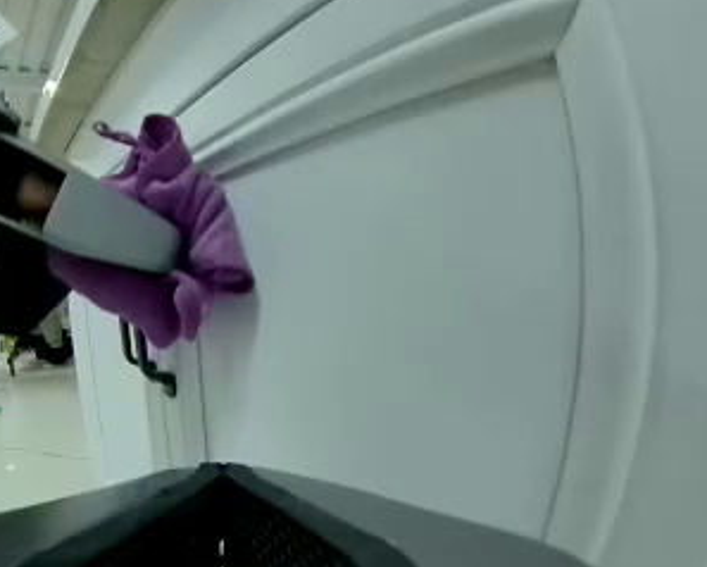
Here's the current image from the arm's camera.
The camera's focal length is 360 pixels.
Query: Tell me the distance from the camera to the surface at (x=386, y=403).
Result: Maybe 131mm.
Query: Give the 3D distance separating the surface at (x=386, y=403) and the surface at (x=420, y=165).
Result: I'd say 81mm.
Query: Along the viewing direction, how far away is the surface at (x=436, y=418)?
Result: I'd say 120mm.
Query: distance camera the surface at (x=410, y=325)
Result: Estimated at 124mm.
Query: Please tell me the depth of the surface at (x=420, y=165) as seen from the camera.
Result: It's 117mm away.
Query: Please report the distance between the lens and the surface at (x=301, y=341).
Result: Its depth is about 154mm.
